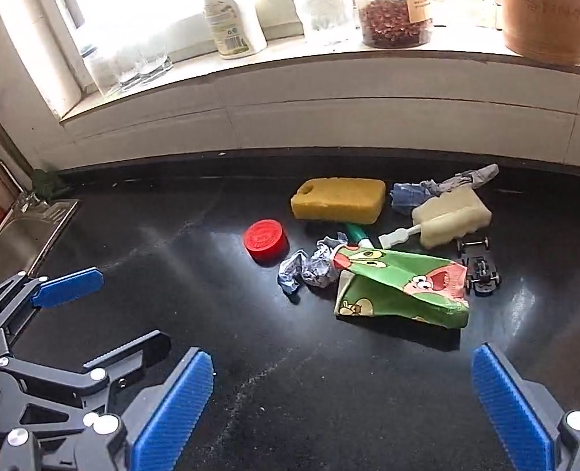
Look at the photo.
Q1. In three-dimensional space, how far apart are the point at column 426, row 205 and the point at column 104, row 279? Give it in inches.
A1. 19 in.

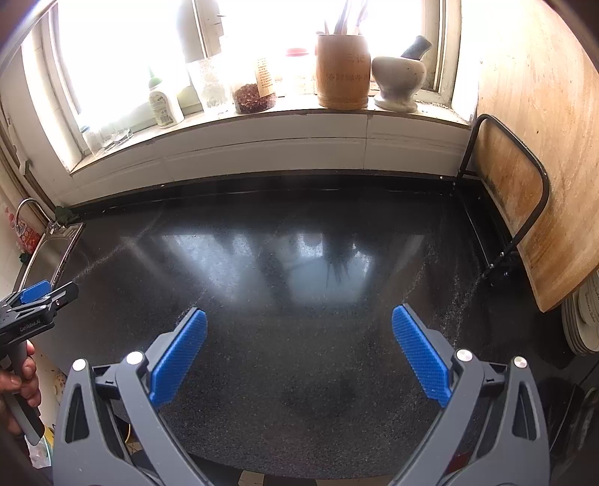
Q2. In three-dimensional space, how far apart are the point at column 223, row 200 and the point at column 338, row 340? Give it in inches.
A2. 15 in.

